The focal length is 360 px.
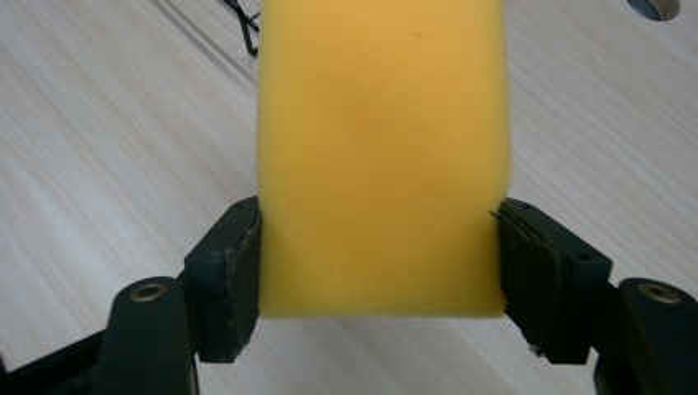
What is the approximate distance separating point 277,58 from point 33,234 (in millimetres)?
201

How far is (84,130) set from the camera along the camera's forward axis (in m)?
0.22

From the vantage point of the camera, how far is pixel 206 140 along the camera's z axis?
0.23 meters

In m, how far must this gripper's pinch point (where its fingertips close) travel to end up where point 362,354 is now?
0.12

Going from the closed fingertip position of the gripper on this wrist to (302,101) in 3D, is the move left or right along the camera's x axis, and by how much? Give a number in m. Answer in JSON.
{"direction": "left", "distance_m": 0.021}

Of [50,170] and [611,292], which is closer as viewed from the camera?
[611,292]

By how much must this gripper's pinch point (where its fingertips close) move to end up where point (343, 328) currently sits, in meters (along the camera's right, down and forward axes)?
(-0.012, 0.068, 0.091)

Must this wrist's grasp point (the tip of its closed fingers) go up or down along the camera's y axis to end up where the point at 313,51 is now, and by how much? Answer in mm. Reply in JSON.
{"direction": "up", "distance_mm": 45}

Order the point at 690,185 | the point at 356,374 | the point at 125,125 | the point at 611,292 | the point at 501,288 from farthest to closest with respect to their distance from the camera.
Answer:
the point at 690,185, the point at 125,125, the point at 356,374, the point at 501,288, the point at 611,292

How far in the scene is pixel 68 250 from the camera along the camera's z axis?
201 millimetres

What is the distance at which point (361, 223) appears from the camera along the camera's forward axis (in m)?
0.09

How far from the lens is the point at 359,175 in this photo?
0.09 m

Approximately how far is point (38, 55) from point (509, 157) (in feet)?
0.98

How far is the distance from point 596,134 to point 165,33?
316 mm

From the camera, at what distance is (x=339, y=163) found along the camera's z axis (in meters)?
0.09

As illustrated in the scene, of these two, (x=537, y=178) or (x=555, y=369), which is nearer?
(x=555, y=369)

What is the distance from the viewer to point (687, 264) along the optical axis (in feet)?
0.77

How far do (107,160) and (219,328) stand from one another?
0.20 metres

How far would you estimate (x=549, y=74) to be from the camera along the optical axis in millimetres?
270

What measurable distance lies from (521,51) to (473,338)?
0.21 meters

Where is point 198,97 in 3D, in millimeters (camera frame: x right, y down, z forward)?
(-99, -66, 236)

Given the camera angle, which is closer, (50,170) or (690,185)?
(50,170)

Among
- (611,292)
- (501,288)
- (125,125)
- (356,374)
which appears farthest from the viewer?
(125,125)

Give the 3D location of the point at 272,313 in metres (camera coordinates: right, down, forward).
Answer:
(-0.020, 0.030, 0.092)

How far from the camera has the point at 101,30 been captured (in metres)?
0.25

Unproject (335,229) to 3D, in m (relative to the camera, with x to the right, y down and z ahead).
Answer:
(-0.003, 0.008, 0.092)

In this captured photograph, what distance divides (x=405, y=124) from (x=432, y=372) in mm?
163
